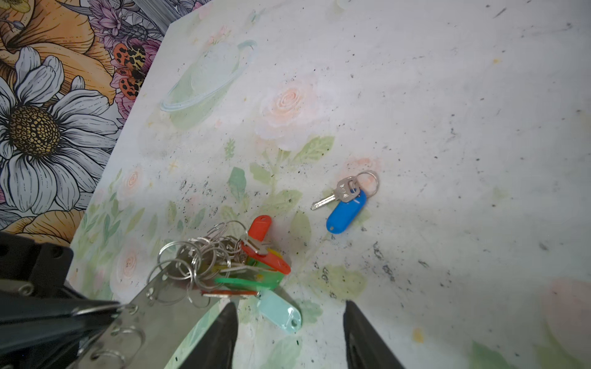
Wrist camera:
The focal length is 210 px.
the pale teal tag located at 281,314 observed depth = 8.0 in
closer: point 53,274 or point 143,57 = Point 53,274
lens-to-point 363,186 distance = 8.0 in
